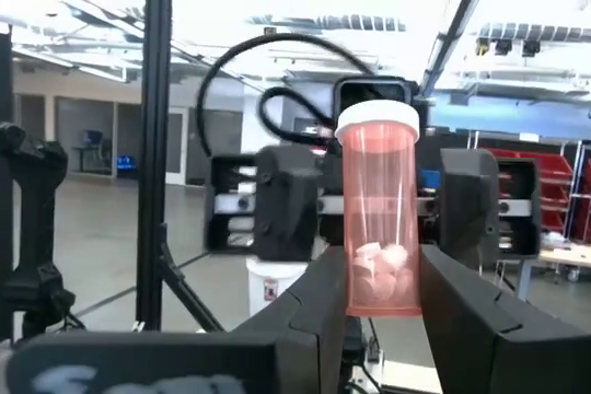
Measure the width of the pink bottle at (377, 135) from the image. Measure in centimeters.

Approximately 2.1 cm.

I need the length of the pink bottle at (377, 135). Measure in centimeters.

Approximately 6.1 cm.

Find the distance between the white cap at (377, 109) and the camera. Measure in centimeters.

Approximately 10.4 cm.

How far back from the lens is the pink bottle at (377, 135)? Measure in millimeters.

Approximately 104 mm.

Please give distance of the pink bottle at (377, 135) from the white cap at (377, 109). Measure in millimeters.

Approximately 7 mm.

